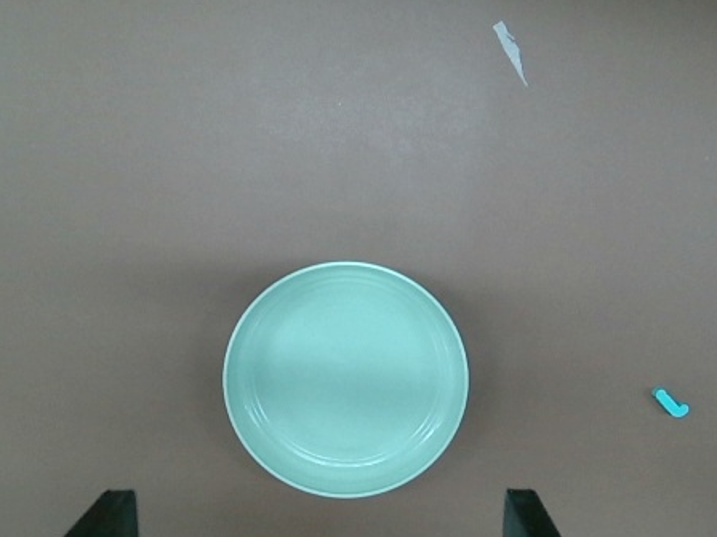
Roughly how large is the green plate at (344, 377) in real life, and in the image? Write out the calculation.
Physical span ≈ 19.8 cm
Edge pixels: (261, 295), (431, 464)
Apparent span = √((431 − 261)² + (464 − 295)²) = 240 px
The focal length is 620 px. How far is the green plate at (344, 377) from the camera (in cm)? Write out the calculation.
Distance = focal length × physical span ÷ apparent span = 620 × 19.8 ÷ 240 = 51.1 cm
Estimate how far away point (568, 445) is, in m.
0.54
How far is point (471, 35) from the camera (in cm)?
49.1
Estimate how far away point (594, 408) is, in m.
0.53
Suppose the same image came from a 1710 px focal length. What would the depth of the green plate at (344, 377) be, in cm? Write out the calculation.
Distance = focal length × physical span ÷ apparent span = 1710 × 19.8 ÷ 240 = 141.1 cm
